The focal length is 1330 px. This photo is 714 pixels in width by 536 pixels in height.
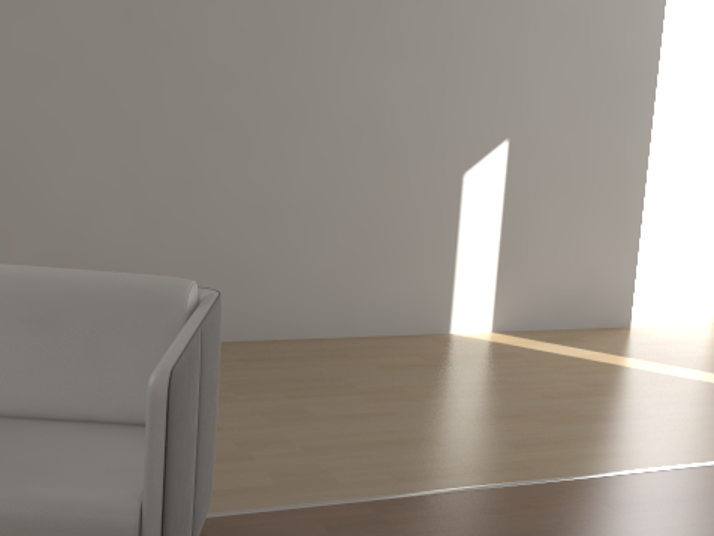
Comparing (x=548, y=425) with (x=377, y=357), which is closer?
(x=548, y=425)

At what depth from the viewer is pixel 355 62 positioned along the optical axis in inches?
230

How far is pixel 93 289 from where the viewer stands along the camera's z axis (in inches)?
135

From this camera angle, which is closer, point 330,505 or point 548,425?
point 330,505

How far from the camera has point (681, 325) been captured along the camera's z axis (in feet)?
22.5

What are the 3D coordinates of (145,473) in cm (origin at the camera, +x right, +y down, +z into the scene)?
(-44, 43, 282)

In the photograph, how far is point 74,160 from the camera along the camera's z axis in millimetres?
5448

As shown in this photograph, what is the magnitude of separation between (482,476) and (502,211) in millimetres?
2252

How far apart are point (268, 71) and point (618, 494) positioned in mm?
2495

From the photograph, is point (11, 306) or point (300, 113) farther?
point (300, 113)

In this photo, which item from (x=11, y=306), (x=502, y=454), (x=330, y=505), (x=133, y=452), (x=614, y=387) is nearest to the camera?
(x=133, y=452)

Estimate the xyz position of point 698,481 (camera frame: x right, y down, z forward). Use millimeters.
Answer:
(1139, 714, 4344)

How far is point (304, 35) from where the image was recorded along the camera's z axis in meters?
5.73

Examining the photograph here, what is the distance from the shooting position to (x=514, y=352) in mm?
6007

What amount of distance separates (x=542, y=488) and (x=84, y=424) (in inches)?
60.4

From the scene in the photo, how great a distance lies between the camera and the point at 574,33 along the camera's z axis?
6.27 m

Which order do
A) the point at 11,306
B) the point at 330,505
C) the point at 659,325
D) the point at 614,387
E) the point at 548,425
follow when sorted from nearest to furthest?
the point at 11,306 → the point at 330,505 → the point at 548,425 → the point at 614,387 → the point at 659,325

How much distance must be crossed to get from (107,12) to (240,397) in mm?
1634

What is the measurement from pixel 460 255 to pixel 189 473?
10.8ft

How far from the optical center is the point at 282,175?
19.1 ft

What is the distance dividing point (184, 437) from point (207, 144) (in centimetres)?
280

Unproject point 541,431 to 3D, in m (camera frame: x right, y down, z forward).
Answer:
(0.67, 0.60, 4.80)

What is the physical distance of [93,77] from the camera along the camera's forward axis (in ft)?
17.8
